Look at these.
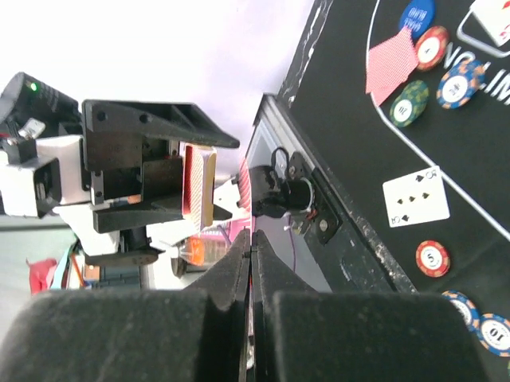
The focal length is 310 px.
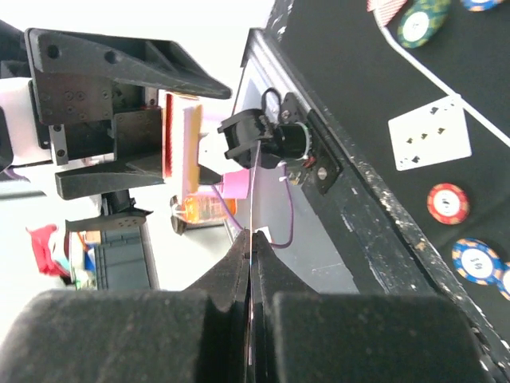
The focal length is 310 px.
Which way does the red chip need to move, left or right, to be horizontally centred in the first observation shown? left
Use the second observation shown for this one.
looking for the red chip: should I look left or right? right
